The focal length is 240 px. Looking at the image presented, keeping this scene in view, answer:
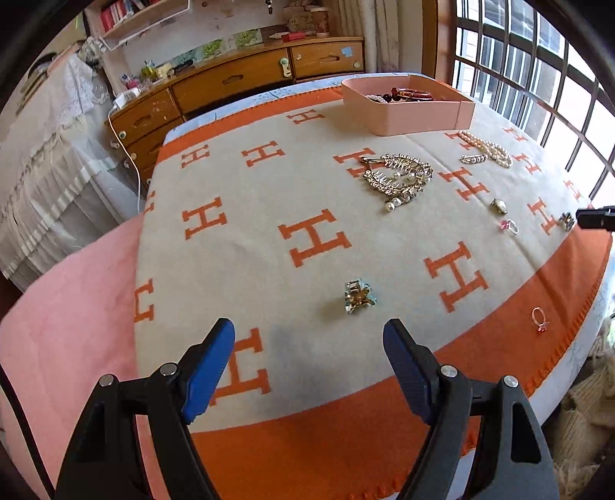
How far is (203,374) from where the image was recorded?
0.076 metres

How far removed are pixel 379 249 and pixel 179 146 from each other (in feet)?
1.200

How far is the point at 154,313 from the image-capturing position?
0.559ft

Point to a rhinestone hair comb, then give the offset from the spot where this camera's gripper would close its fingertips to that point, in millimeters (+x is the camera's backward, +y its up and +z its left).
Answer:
[398, 179], offset (-80, 115, -91)

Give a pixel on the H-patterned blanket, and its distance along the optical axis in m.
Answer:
[269, 185], 0.229 m

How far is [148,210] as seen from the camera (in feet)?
0.808

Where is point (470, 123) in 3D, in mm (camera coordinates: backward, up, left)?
(-250, 211, -251)

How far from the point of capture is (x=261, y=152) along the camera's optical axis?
266 mm

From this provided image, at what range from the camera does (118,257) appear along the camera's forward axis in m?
0.397

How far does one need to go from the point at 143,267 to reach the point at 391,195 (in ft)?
0.821

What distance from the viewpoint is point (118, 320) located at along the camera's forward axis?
0.316 metres

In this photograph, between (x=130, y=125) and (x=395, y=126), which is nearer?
(x=395, y=126)

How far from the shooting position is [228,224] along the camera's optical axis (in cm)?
20.9

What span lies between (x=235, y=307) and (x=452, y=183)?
235 millimetres

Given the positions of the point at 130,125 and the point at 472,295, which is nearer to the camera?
the point at 472,295

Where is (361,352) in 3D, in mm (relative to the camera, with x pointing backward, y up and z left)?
(-137, -57, -34)

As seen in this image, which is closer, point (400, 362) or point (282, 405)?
point (400, 362)

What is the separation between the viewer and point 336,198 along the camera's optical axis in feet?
0.678

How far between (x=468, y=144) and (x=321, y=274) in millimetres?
278
